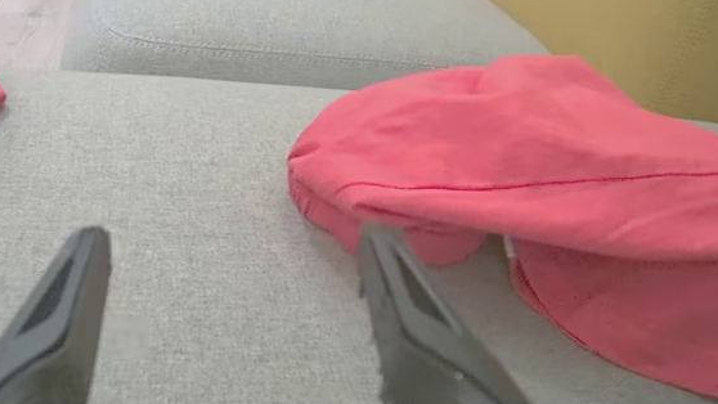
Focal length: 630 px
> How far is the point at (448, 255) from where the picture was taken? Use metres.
0.292 m
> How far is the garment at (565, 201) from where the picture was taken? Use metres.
0.253 m
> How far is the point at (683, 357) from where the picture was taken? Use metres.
0.274 m
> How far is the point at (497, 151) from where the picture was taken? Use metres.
0.261 m
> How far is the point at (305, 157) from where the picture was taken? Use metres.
0.286 m
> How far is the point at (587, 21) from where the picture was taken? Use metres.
0.807 m
